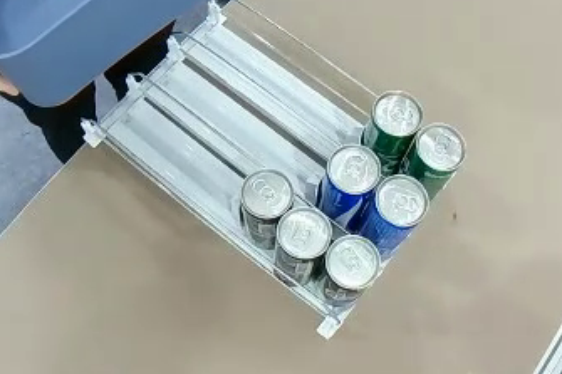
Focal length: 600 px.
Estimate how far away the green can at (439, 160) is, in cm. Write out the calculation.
Real size ~ 4.9 cm
Edge pixels: (414, 140), (454, 172)
Apparent size = sqrt((454 - 414)**2 + (172 - 140)**2) = 51 px
Depth = focal length * real size / apparent size = 600 * 4.9 / 51 = 57.6 cm
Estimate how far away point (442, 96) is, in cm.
75.9
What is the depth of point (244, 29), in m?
0.77
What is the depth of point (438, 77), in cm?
76.8
